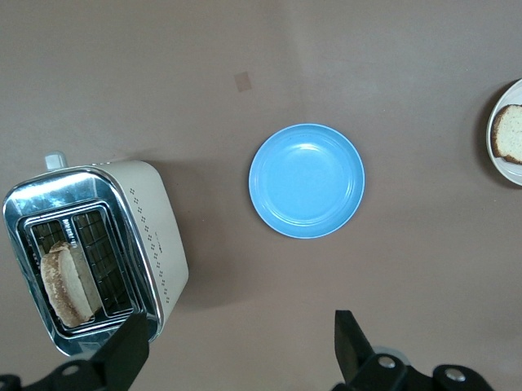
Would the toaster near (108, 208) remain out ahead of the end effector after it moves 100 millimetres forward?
yes
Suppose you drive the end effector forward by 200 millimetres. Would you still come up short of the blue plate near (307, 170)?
yes
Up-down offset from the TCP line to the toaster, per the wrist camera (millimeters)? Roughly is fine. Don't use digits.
thirty-two millimetres up
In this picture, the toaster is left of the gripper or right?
left
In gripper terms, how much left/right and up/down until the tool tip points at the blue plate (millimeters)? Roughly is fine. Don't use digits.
eighty-five millimetres right / seventy-seven millimetres up
